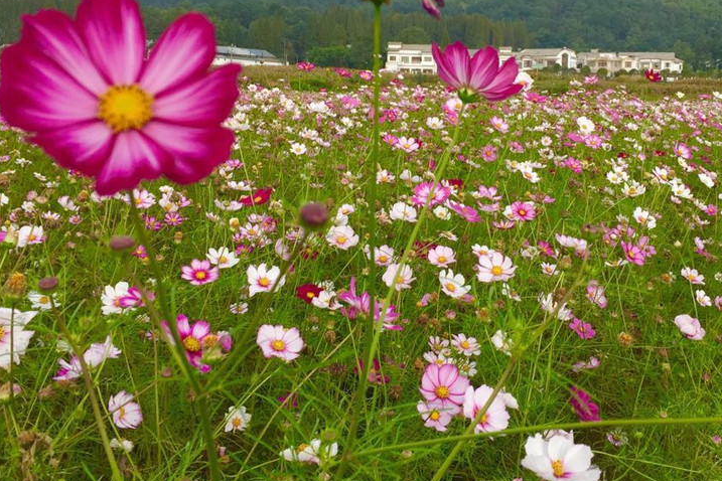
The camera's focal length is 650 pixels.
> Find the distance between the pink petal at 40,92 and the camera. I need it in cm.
About 20.2 centimetres from the camera.
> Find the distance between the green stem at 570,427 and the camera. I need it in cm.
About 20.2 centimetres from the camera.
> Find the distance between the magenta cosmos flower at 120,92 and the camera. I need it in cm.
About 20.3 centimetres from the camera.
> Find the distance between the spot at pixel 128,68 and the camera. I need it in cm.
About 20.3 centimetres from the camera.
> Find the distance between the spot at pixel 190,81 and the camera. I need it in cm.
About 20.3 centimetres from the camera.
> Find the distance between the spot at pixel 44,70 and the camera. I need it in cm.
About 20.2 centimetres from the camera.
